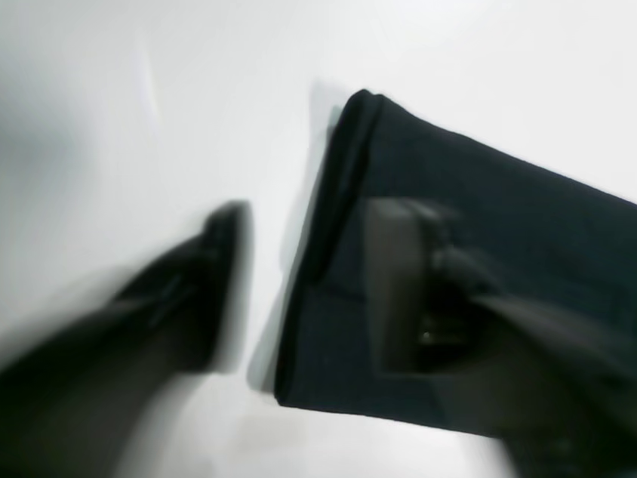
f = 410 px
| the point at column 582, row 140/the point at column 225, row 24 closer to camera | The point at column 225, row 24. |
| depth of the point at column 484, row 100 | 25cm. |
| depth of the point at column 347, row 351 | 22cm. |
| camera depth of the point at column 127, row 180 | 20cm. |
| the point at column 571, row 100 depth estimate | 27cm. |
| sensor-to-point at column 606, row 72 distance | 28cm. |
